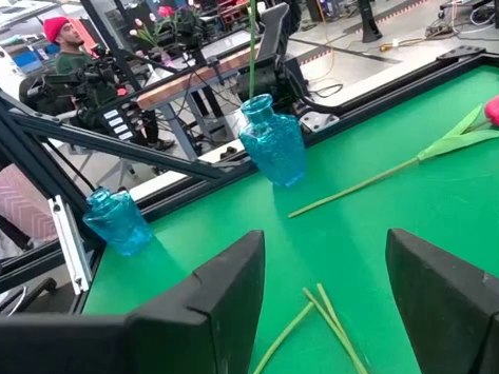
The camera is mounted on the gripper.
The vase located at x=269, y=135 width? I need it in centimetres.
Roughly 8.3 centimetres.
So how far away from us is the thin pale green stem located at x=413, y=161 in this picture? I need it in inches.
The depth is 17.2 inches.
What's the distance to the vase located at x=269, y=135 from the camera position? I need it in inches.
Its depth is about 18.1 inches.
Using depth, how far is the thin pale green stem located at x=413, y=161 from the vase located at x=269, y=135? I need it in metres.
It comes to 0.189 metres.
